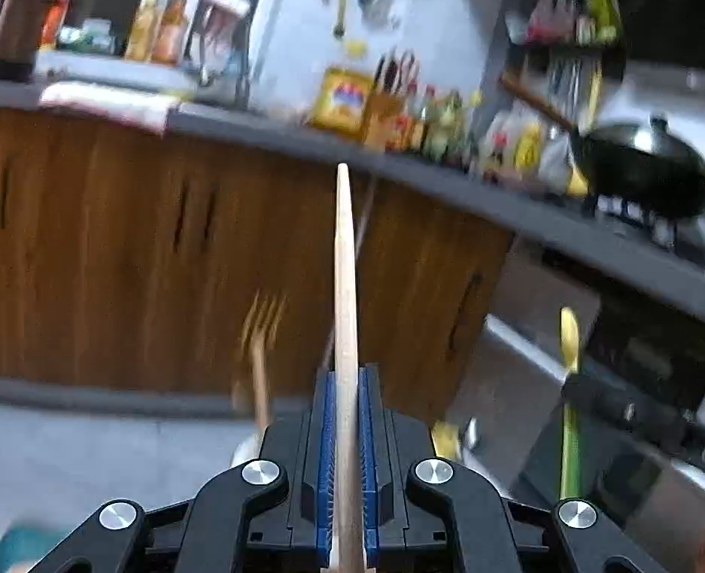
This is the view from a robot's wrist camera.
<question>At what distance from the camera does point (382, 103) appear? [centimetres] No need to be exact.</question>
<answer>139</answer>
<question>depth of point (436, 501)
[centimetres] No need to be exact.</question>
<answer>8</answer>
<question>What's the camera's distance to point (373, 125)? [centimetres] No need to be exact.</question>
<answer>143</answer>
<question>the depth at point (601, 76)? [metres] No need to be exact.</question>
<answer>1.07</answer>
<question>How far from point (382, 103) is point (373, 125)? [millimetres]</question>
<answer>78</answer>
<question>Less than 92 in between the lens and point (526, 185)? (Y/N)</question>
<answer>Y</answer>
